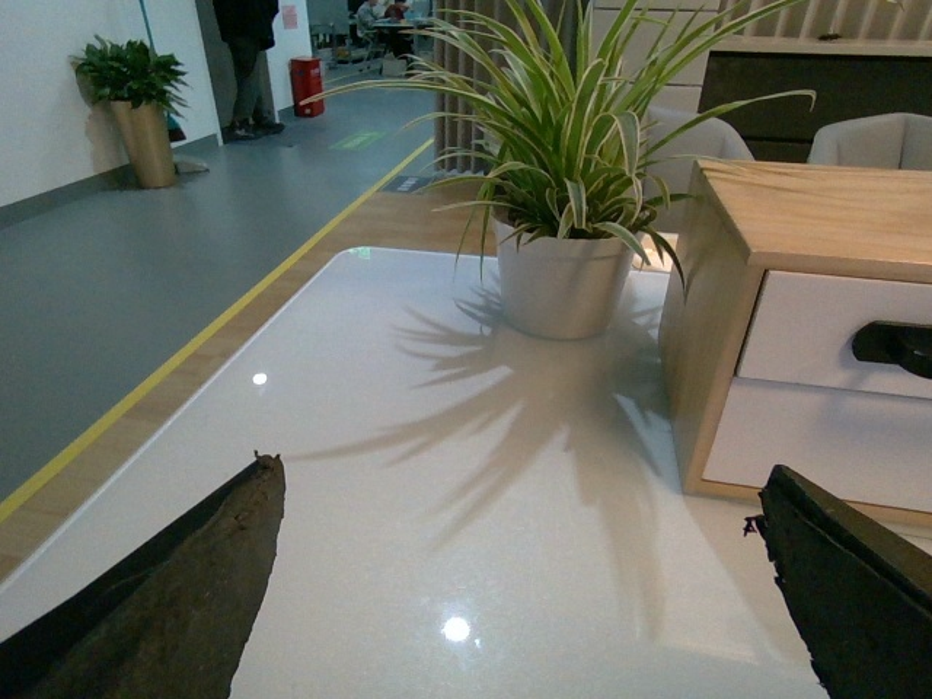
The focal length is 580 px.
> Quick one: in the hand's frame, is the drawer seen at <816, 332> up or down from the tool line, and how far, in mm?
down by 103 mm
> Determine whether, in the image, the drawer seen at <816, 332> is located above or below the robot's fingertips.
above
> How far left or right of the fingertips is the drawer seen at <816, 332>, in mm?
right by 218 mm
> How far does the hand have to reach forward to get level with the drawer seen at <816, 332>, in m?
about 0.253 m
